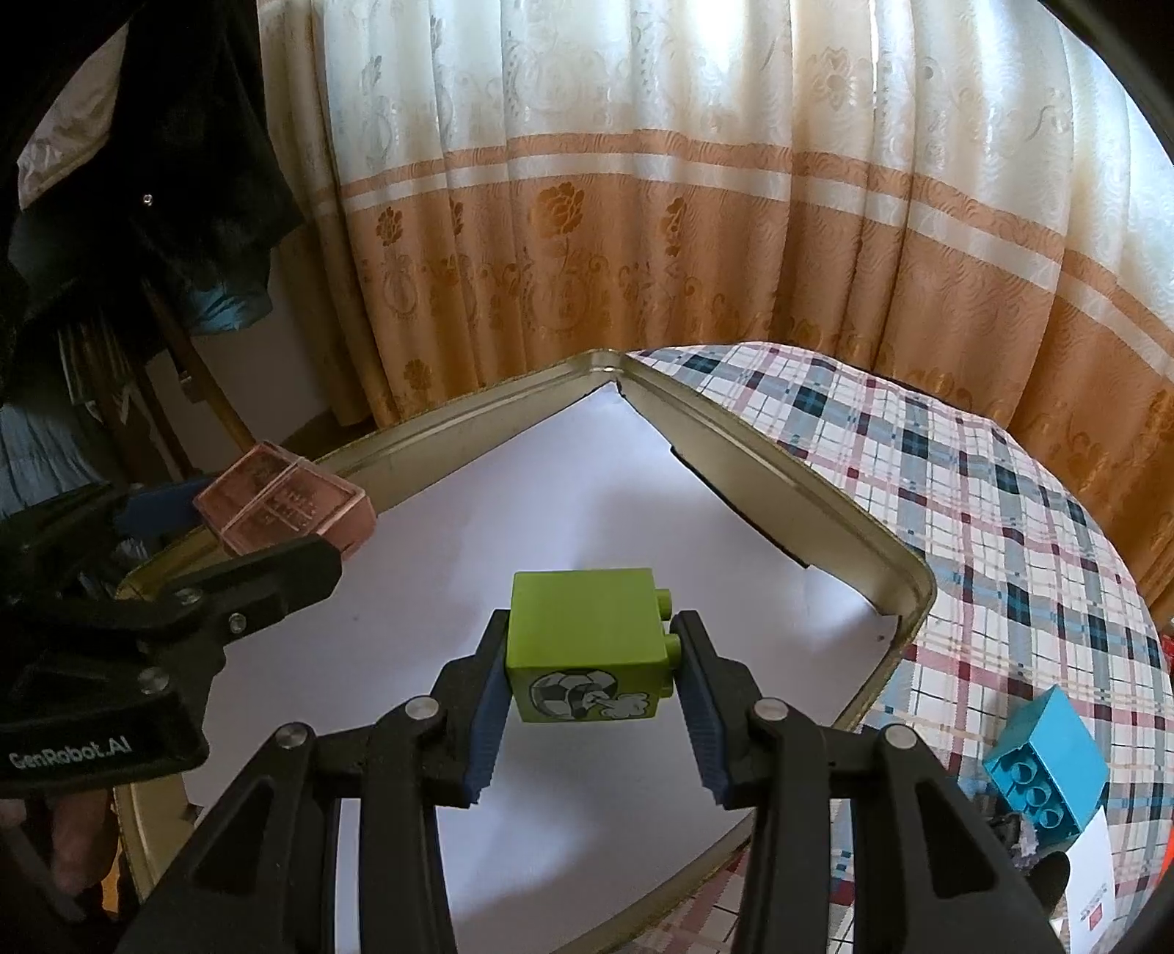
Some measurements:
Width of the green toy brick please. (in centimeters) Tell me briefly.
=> Something like 4.1 centimetres.
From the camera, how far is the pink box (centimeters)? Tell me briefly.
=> 11.5 centimetres from the camera.
